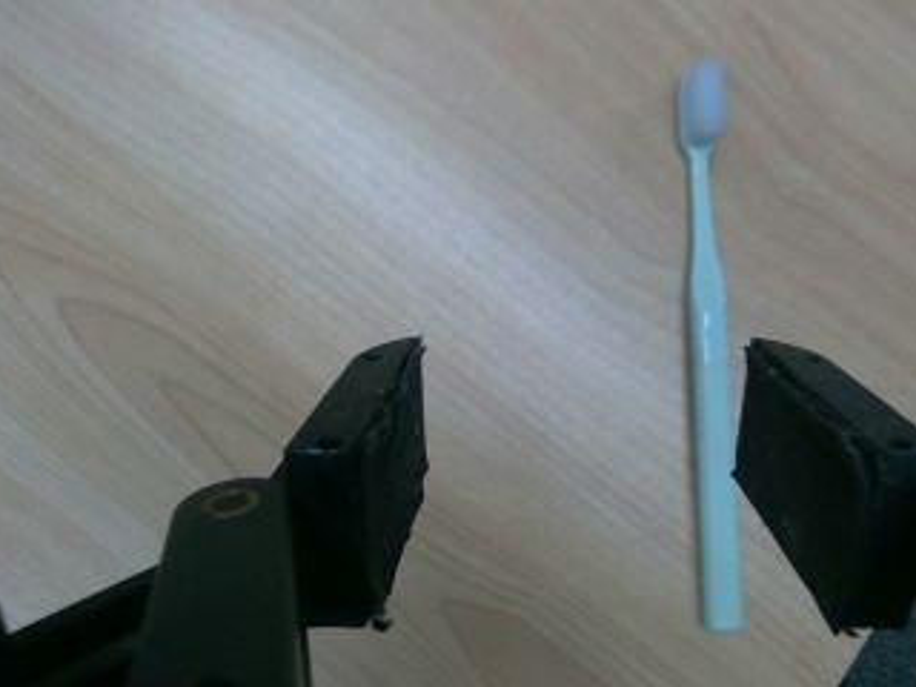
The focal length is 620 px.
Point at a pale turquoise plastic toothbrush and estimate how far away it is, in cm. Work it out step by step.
Pixel: (708, 313)
Edge pixels: (698, 64), (720, 628)
Apparent span = √((720 - 698)² + (628 - 64)²) = 564 px
Actual span ≈ 18.4 cm
Distance = focal length × actual span / apparent span = 620 × 18.4 / 564 = 20.2 cm
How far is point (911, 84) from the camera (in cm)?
23.1
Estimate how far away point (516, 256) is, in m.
0.205
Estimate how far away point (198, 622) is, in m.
0.052
